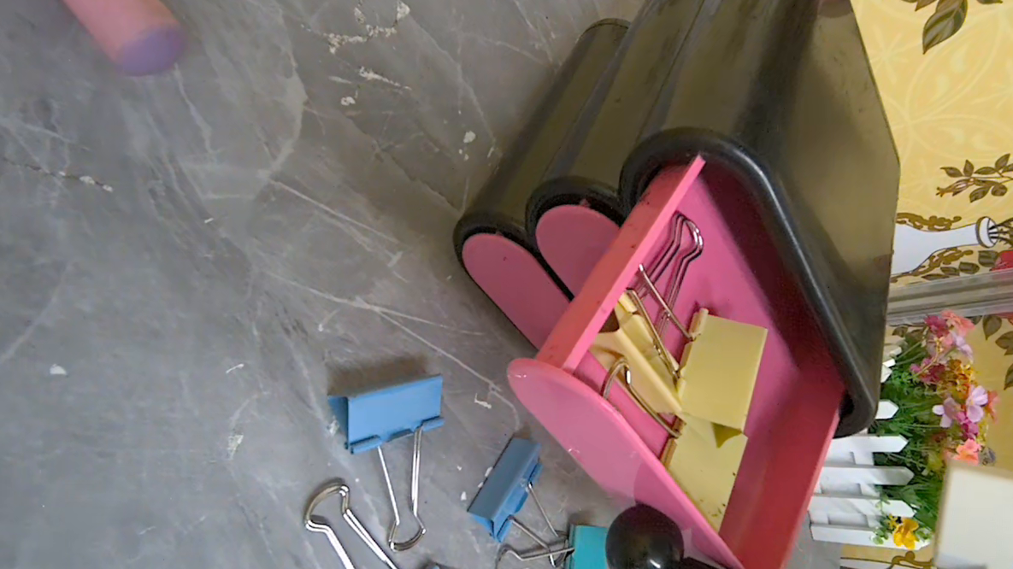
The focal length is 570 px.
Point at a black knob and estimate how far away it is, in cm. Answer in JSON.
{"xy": [644, 536], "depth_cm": 21.8}
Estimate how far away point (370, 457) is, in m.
0.28
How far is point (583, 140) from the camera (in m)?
0.28
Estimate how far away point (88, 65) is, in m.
0.21
